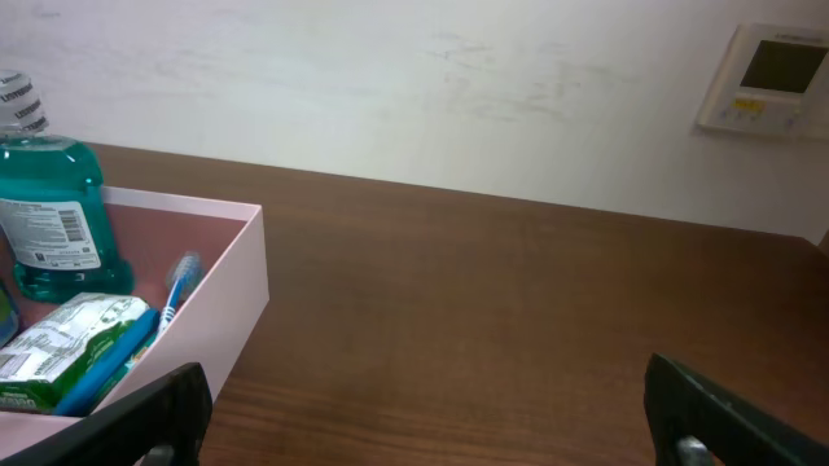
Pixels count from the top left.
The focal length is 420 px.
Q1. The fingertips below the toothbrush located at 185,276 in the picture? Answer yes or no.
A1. Yes

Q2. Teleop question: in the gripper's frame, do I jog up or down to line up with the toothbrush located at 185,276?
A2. Down

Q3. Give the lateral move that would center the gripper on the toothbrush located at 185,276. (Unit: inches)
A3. Left: 6.8 inches

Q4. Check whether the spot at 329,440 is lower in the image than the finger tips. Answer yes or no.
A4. Yes

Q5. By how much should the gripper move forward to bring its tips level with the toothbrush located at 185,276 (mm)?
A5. About 203 millimeters

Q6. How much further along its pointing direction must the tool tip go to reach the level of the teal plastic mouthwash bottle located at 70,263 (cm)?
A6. About 20.0 centimeters

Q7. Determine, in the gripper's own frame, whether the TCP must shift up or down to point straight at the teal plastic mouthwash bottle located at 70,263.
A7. Down

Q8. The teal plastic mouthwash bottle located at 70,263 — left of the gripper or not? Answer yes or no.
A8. Yes

